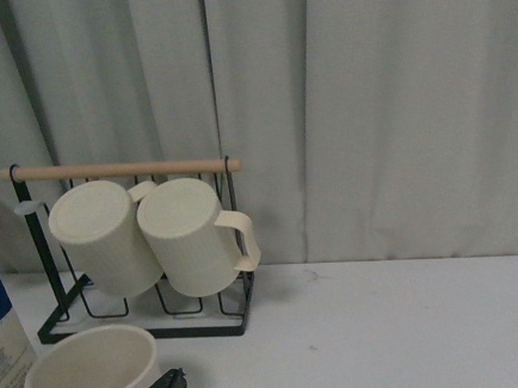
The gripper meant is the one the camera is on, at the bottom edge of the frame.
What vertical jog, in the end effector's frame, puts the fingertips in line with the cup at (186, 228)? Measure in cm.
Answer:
Shift 11.2 cm down.
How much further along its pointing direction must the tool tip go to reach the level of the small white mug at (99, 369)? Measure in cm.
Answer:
Close to 22.8 cm.
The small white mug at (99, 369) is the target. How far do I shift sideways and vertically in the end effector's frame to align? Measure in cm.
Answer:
Shift 19.8 cm left and 20.9 cm down.
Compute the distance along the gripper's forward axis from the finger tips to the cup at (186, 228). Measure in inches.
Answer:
11.9 in along the approach axis.
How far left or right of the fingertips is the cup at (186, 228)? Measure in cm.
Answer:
Roughly 12.8 cm left.
